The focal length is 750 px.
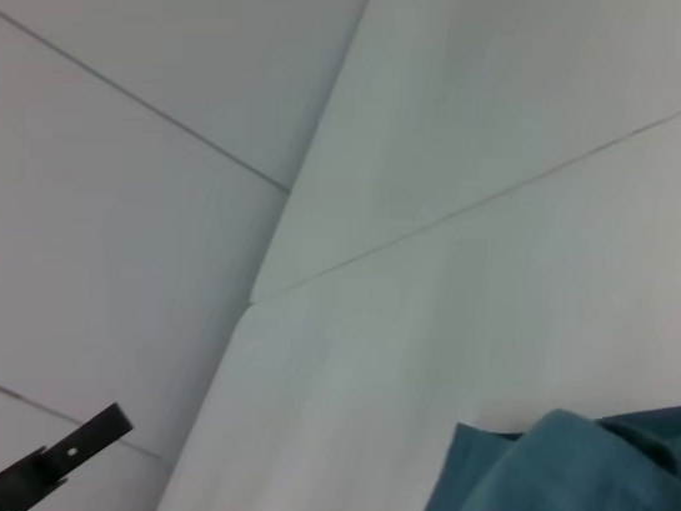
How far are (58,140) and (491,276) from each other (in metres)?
0.64

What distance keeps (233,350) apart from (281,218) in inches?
7.89

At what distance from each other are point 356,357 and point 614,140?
0.883ft

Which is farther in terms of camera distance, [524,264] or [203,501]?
[203,501]

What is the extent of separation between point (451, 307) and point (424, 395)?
66 millimetres

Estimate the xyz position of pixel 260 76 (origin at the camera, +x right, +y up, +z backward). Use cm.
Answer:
(-11.5, 25.8, -108.6)

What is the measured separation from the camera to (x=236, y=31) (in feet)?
3.53

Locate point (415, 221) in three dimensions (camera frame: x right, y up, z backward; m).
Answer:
(0.065, 0.029, -0.659)

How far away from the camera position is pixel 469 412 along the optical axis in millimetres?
467

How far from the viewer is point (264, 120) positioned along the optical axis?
42.54 inches

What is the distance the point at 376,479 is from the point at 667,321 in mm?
233

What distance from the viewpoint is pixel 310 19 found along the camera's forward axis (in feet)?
3.73

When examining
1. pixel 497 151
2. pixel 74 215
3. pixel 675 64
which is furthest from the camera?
pixel 74 215

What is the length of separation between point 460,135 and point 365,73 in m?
0.36

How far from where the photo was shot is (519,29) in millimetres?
669

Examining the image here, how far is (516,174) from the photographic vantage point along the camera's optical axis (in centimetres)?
55.4

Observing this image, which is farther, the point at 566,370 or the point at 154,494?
the point at 154,494

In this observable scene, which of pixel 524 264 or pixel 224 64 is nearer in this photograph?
pixel 524 264

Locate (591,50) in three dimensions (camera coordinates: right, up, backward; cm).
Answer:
(18.0, 14.8, -54.9)

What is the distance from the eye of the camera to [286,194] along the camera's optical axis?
1.08m

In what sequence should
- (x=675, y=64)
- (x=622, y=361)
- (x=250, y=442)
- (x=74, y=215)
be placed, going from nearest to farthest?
(x=622, y=361) < (x=675, y=64) < (x=250, y=442) < (x=74, y=215)

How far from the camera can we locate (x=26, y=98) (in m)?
0.93

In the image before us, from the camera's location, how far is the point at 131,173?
0.98m
